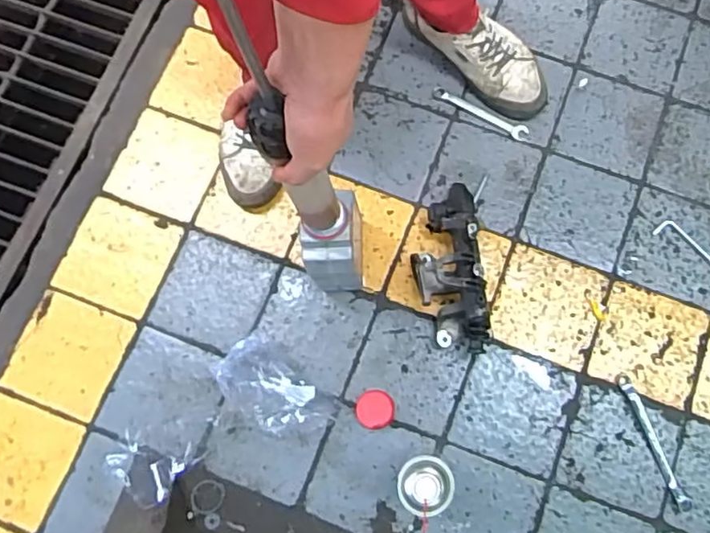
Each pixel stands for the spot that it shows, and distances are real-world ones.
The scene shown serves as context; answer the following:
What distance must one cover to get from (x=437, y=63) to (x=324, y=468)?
0.639m

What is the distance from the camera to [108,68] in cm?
108.0

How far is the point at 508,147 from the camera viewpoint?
37.47 inches

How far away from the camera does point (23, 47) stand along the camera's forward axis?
1.123 m

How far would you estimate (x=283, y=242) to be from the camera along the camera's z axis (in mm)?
954

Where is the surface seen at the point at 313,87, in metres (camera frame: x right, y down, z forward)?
(-0.030, -0.132, 0.462)

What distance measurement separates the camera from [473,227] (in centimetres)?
84.8

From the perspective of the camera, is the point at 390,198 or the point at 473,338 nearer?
the point at 473,338

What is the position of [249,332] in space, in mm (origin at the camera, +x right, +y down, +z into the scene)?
(-149, 94, 925)

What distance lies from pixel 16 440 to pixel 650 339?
89.6 centimetres

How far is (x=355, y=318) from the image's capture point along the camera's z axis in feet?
3.021

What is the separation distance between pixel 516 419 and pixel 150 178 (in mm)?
652

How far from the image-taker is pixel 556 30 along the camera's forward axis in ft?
3.237

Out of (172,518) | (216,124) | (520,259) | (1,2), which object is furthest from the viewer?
(1,2)

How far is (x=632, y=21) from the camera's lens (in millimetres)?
979

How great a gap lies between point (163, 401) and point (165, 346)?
77 mm

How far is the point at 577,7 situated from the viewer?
3.247ft

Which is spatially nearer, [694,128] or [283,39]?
[283,39]

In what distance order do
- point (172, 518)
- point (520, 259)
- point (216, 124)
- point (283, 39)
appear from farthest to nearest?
point (216, 124)
point (520, 259)
point (172, 518)
point (283, 39)

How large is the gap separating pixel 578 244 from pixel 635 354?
0.178m

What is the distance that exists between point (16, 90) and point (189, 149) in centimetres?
34.6

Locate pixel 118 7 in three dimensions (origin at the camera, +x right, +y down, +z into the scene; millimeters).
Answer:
(-401, -444, 1108)

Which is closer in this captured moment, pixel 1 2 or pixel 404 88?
pixel 404 88
